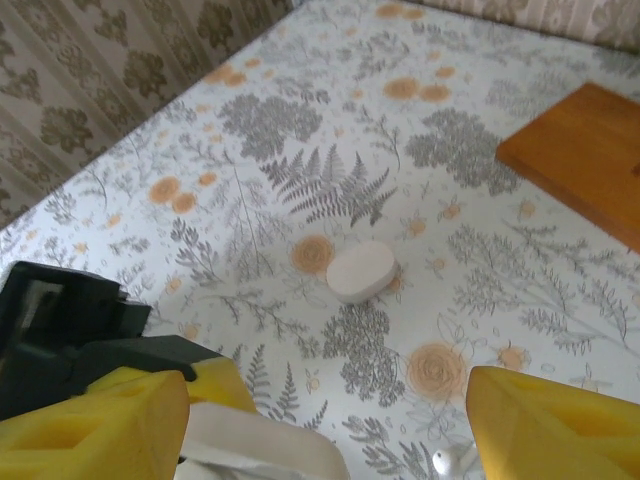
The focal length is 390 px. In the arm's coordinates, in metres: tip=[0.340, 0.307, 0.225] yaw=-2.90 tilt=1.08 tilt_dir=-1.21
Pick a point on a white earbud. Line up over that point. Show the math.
White earbud: at (450, 465)
Spot straight below the gripper: (396, 471)
Gap right in the image: about 0.034 m
Gap up in the image: about 0.001 m
Image right, in the arm's axes = (cos(yaw), sin(yaw)) = (cos(-2.90), sin(-2.90)) = (-0.971, -0.239)
Image up, in the arm's axes = (-sin(yaw), cos(yaw)) = (0.239, -0.971)
Move = gap right * image right + gap up * image up = 0.034 * (-0.971, -0.239) + 0.001 * (0.239, -0.971) = (-0.033, -0.009) m
New position = tip + move = (0.340, 0.307) + (-0.033, -0.009) = (0.307, 0.298) m
Length of the move = sqrt((-0.033)^2 + (-0.009)^2) = 0.034 m
Lined up to begin with (within 0.02 m)? 0.034 >= 0.02, so no
